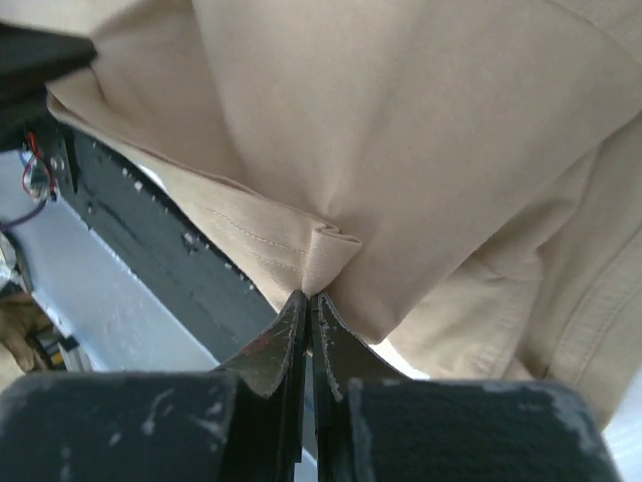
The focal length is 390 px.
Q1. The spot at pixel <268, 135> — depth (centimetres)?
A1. 17.8 centimetres

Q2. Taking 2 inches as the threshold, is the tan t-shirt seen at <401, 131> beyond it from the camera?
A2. yes

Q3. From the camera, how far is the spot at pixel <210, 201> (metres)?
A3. 0.180 metres

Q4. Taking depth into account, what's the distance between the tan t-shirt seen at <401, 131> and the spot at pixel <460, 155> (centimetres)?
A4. 2.3 centimetres

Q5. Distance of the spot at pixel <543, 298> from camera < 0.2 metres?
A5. yes

